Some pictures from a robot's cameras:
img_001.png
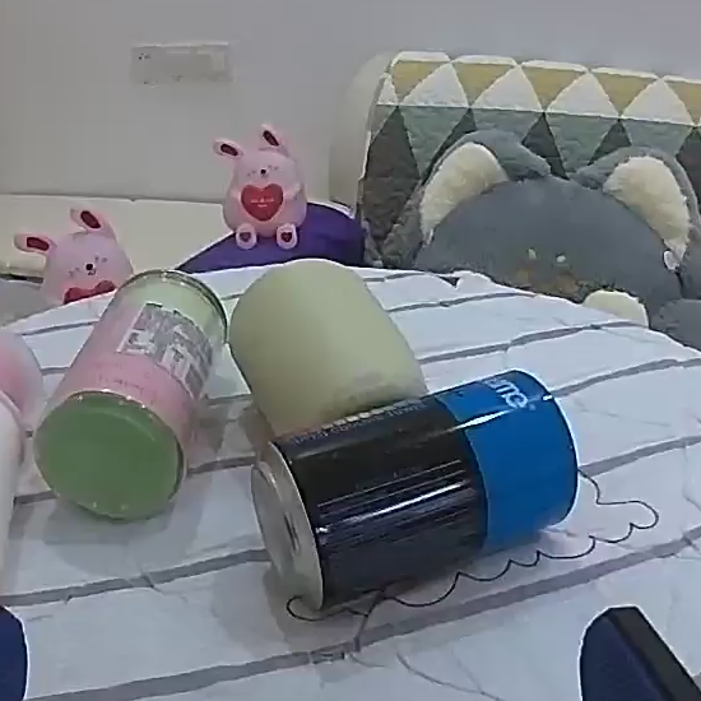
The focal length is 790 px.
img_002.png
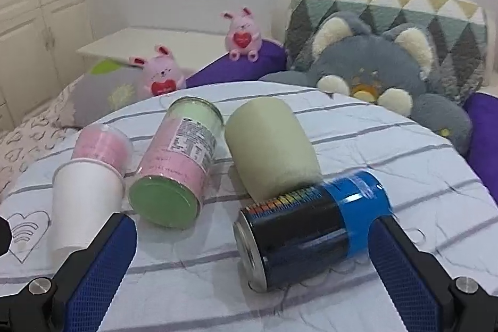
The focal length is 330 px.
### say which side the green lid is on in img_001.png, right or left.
left

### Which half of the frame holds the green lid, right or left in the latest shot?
left

